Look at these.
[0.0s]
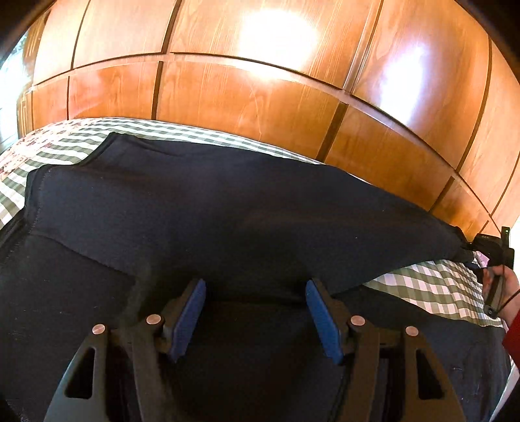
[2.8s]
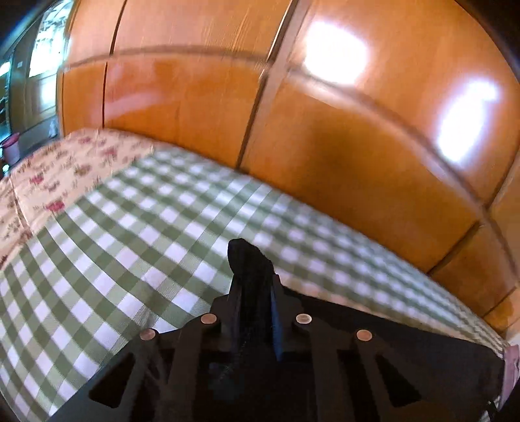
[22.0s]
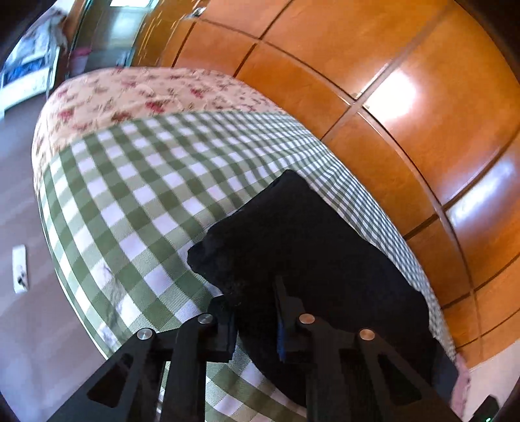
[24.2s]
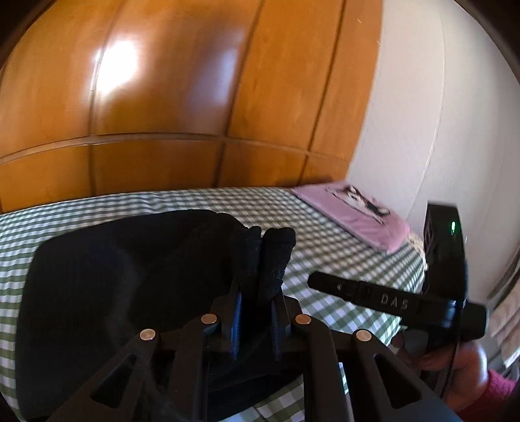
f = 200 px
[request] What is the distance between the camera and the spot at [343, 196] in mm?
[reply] That's 633 millimeters.
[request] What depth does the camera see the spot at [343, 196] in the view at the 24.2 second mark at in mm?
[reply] Maybe 633 millimeters.
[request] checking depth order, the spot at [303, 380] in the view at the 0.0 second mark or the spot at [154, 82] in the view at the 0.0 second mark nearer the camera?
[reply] Pretty sure it's the spot at [303, 380] in the view at the 0.0 second mark.
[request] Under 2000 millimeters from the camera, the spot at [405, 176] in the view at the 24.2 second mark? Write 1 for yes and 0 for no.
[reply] 1
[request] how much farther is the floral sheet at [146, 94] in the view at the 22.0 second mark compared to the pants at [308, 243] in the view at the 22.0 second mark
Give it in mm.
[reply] That's about 29 millimeters.
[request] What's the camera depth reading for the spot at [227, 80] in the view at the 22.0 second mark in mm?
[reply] Roughly 407 millimeters.
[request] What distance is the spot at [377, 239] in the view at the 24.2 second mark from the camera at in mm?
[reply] That's 470 millimeters.
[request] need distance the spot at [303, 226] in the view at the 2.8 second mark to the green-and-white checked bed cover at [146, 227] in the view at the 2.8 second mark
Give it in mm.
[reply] They're about 159 millimeters apart.
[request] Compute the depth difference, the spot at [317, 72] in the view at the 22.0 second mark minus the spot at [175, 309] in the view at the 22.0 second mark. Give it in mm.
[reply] 318 millimeters farther.
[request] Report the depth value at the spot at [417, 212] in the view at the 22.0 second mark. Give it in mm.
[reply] It's 440 millimeters away.
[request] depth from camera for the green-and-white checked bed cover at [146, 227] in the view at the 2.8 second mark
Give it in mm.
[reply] It's 154 millimeters away.
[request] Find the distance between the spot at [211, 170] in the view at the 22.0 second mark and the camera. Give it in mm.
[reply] I'd say 179 millimeters.
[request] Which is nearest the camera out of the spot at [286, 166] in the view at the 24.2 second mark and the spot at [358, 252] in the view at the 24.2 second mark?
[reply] The spot at [358, 252] in the view at the 24.2 second mark is closer to the camera.
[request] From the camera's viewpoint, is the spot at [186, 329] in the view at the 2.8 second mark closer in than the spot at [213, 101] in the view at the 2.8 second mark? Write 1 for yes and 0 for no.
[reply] 1
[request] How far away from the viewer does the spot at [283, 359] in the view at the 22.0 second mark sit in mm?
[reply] Approximately 63 millimeters.
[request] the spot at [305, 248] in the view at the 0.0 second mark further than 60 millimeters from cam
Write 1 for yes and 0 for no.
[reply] 1
